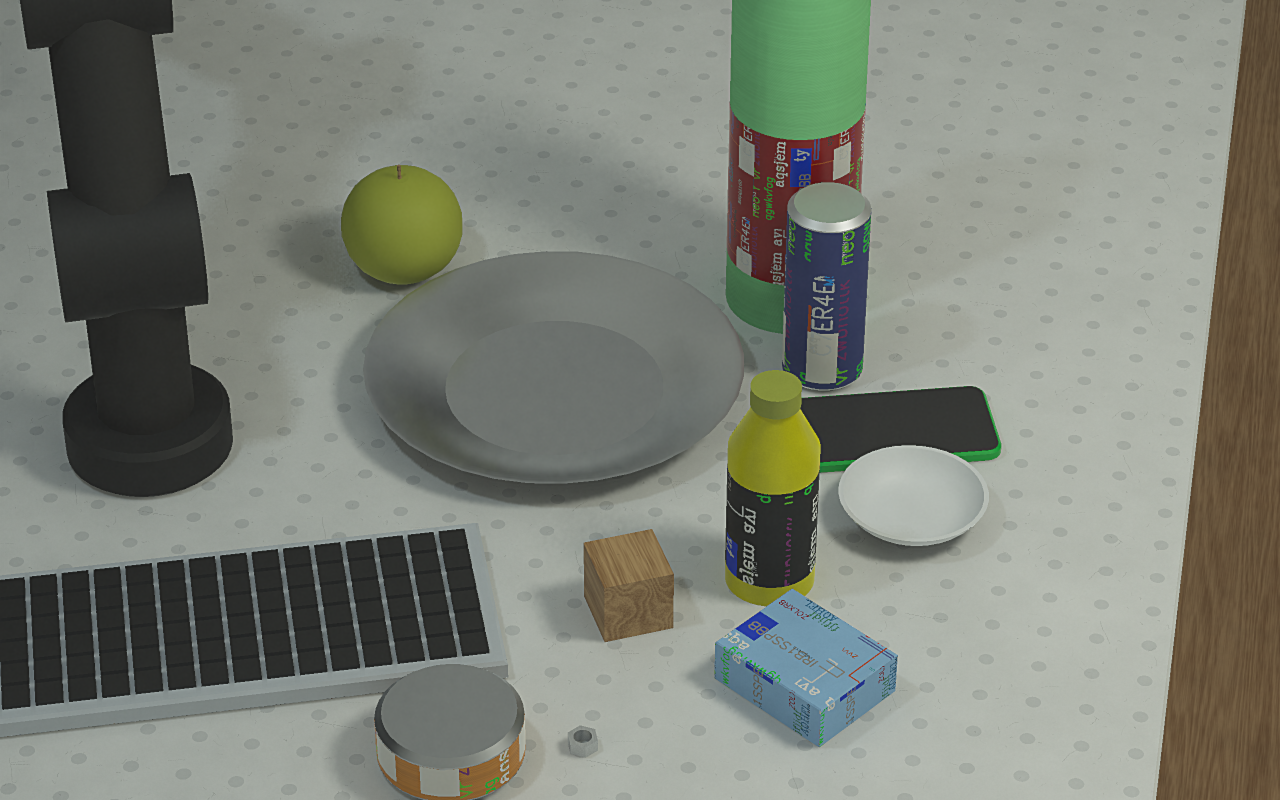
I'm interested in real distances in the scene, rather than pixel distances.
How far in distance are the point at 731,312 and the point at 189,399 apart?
37.9cm

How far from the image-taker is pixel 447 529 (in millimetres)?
2043

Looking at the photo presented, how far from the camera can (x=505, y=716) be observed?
188.3 centimetres

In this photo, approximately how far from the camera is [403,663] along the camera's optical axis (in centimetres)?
194.9

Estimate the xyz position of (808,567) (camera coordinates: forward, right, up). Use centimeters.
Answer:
(200.5, 10.1, -10.1)

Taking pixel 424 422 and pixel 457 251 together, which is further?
pixel 457 251

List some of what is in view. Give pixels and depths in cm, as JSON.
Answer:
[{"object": "plate", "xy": [553, 367], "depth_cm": 218.8}, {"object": "bottle", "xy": [772, 494], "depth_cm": 195.5}]

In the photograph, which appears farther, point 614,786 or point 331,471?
point 331,471

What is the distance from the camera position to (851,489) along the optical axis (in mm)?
2074

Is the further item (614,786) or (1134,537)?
(1134,537)

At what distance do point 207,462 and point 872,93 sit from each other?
0.629 m

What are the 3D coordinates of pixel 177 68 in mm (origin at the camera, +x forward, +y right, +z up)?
(2479, -343, 246)

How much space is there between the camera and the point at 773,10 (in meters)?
2.081

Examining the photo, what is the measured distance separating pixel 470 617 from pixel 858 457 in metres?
0.288

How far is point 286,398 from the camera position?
2168 millimetres

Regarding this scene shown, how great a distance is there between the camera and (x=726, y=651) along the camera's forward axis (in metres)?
1.937

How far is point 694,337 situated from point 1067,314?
0.255 metres

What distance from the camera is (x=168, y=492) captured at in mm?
2086
